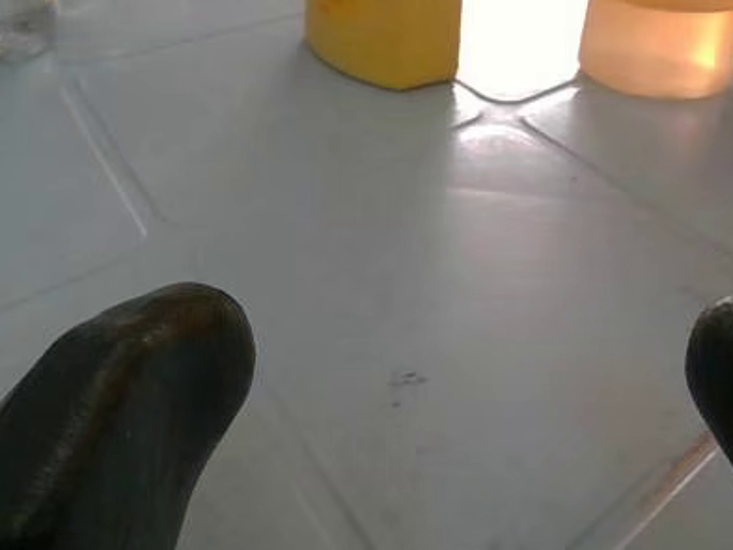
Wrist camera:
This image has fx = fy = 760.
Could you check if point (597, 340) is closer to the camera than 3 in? no
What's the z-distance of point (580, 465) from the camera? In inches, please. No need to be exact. It's 5 in away.
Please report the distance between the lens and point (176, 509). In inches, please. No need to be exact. It's roughly 3 in from the lens.
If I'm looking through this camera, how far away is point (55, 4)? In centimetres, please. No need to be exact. Estimated at 27 cm.
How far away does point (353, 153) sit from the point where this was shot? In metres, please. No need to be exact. Maybe 0.20 m.
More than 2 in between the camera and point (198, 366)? yes
